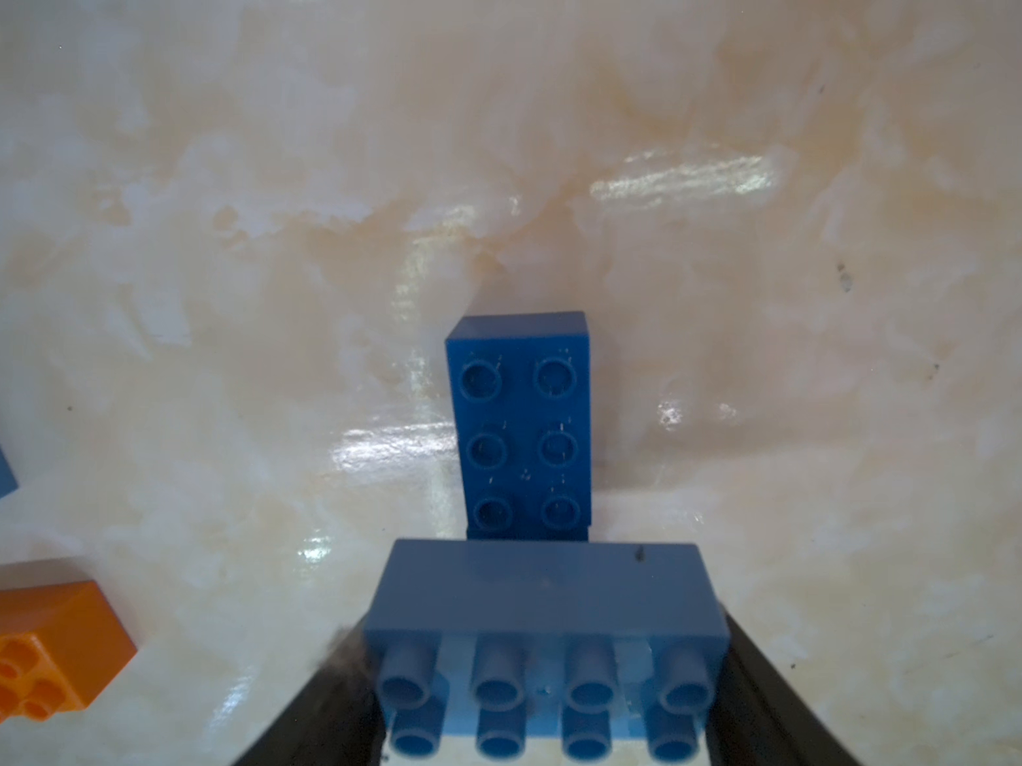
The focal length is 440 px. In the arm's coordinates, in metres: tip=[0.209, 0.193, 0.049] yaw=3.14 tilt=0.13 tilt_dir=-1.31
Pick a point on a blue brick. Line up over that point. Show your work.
Blue brick: pixel (516, 357)
Going straight down, the gripper lands at: (541, 630)
Error right in the picture ≈ -0.006 m
Error up in the picture ≈ 0.051 m
Picture right, in the arm's axes = (cos(yaw), sin(yaw)) = (cos(3.14), sin(3.14)) = (-1.000, 0.002)
Picture up, in the arm's axes = (-sin(yaw), cos(yaw)) = (-0.002, -1.000)
Move = error right * picture right + error up * picture up = -0.006 * (-1.000, 0.002) + 0.051 * (-0.002, -1.000) = (0.006, -0.051) m
Target = tip + move = (0.209, 0.193) + (0.006, -0.051) = (0.215, 0.142) m
Length of the move = sqrt(0.006^2 + (-0.051)^2) = 0.051 m
Lined up before moving (within 0.02 m)? 0.051 >= 0.02, so no
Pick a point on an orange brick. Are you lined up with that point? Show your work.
Orange brick: pixel (23, 651)
Going straight down, the gripper lands at: (541, 630)
Error right in the picture ≈ -0.155 m
Error up in the picture ≈ -0.037 m
Picture right, in the arm's axes = (cos(yaw), sin(yaw)) = (cos(3.14), sin(3.14)) = (-1.000, 0.002)
Picture up, in the arm's axes = (-sin(yaw), cos(yaw)) = (-0.002, -1.000)
Move = error right * picture right + error up * picture up = -0.155 * (-1.000, 0.002) + (-0.037) * (-0.002, -1.000) = (0.155, 0.037) m
Target = tip + move = (0.209, 0.193) + (0.155, 0.037) = (0.364, 0.230) m
Length of the move = sqrt(0.155^2 + 0.037^2) = 0.159 m
Lined up (within 0.02 m)? 0.159 >= 0.02, so no
